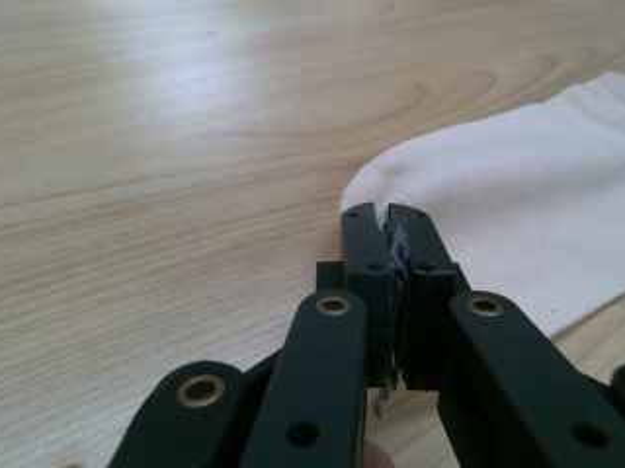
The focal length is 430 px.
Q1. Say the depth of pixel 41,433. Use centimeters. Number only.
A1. 9.8

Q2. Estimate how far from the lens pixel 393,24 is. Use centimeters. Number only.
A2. 21.2

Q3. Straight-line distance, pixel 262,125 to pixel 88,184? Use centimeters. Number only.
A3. 6.1

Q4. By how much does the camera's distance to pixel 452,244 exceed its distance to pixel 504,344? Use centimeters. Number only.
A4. 7.0

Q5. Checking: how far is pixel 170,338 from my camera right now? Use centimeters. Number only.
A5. 11.3

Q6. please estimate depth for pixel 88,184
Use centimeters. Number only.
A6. 13.5

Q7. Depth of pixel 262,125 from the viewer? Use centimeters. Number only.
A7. 16.0

